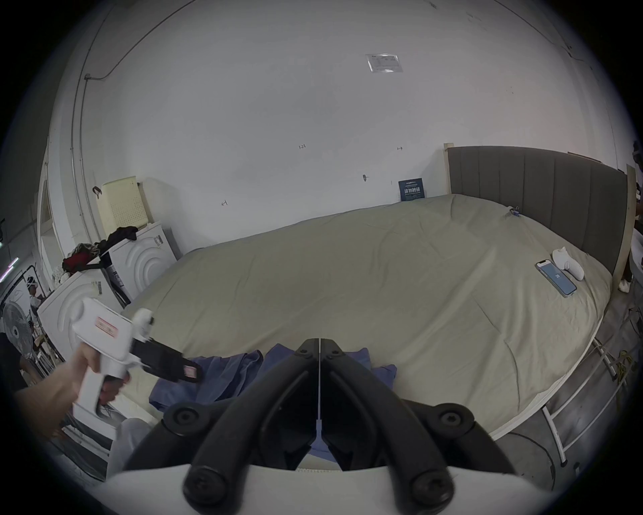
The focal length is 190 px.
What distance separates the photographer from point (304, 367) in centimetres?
7.6

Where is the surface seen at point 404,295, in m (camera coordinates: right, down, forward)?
(0.180, 0.082, 0.383)

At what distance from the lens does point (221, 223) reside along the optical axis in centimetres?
128.9

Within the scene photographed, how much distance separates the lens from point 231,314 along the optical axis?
1.513 feet

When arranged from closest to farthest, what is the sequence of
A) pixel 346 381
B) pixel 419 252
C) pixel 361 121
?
pixel 346 381 → pixel 419 252 → pixel 361 121

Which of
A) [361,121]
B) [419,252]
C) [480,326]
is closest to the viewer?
[480,326]

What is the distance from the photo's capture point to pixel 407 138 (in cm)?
99.7

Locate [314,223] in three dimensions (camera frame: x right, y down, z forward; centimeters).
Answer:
(-3.7, -19.3, 105.6)

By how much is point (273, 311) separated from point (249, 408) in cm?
41.3

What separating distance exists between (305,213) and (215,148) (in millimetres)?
806

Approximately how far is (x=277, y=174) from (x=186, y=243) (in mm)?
998

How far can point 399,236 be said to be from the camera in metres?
0.63

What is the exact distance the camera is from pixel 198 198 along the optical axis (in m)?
1.21

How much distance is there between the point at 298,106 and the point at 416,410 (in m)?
1.35

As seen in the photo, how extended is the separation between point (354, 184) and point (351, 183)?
0.03 metres

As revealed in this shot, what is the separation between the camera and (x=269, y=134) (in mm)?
1021

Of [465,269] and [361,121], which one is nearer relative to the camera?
[465,269]

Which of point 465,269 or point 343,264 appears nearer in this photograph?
point 465,269

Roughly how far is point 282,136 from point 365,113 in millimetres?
543

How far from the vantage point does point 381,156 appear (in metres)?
1.06

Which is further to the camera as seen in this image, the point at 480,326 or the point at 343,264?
the point at 343,264

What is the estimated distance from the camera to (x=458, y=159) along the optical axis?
0.84 metres

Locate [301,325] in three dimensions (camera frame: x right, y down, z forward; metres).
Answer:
(-0.042, 0.141, 0.379)
